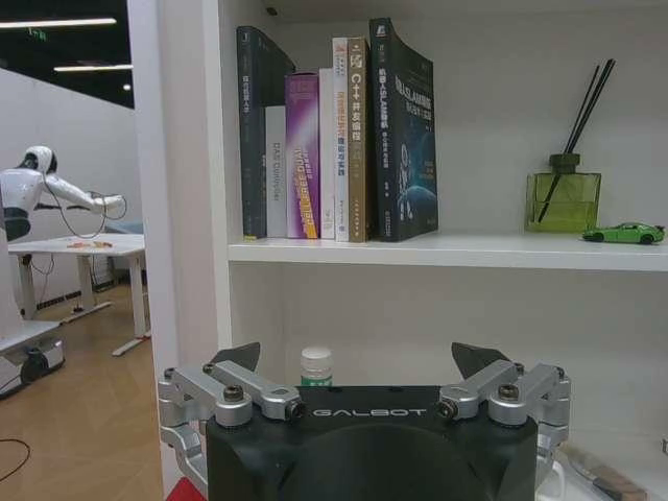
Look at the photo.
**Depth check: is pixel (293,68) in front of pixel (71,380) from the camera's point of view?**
yes

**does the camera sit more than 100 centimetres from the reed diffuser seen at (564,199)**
no

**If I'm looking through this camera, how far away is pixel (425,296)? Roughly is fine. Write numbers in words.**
sixty-nine centimetres

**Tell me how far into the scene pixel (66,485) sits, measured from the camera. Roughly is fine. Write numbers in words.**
one hundred sixty centimetres

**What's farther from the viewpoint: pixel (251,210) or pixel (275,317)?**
pixel (275,317)

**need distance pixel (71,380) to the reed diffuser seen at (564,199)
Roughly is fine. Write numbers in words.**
two hundred eighty-one centimetres

